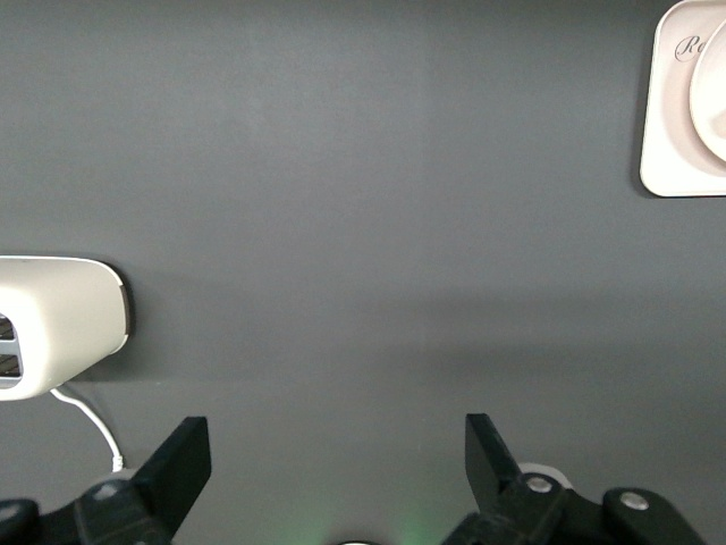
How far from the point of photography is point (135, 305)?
608mm

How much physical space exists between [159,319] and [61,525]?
0.556 m

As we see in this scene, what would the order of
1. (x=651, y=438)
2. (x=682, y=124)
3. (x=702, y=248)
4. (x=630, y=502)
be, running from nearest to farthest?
1. (x=630, y=502)
2. (x=682, y=124)
3. (x=702, y=248)
4. (x=651, y=438)

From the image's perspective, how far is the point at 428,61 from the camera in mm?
527

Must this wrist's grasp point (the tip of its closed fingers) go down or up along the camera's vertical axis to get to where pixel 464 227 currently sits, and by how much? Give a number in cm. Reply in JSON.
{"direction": "up", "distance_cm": 12.7}

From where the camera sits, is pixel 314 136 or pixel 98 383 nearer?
pixel 314 136

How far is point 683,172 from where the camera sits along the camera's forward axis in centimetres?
54.3

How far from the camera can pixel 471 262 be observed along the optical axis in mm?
579

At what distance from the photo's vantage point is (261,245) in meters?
0.584

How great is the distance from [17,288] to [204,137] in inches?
10.49

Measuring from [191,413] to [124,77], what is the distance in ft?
1.514

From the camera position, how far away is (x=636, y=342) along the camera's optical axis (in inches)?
23.43

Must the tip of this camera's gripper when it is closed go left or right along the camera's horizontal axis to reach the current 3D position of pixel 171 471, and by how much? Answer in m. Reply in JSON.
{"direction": "left", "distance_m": 0.044}

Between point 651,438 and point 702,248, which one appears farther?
point 651,438

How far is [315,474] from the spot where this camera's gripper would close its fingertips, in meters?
0.549

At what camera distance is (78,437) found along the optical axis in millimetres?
657

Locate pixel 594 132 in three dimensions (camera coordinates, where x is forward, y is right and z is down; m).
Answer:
(0.538, 0.282, -0.179)

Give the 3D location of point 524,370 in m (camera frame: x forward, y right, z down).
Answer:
(0.610, 0.220, 0.130)

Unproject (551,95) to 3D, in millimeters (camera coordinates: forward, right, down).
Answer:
(531, 225, -220)

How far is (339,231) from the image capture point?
1.889 feet

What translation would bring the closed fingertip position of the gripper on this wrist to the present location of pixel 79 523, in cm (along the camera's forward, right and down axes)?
(-6.8, -5.3, -0.8)

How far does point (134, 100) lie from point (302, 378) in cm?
42.4

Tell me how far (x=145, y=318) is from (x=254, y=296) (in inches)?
6.29

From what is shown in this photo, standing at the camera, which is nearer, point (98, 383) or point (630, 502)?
point (630, 502)

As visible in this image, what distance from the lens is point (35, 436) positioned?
2.161 feet

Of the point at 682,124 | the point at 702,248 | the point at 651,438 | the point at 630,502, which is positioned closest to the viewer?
the point at 630,502

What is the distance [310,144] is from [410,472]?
0.487m
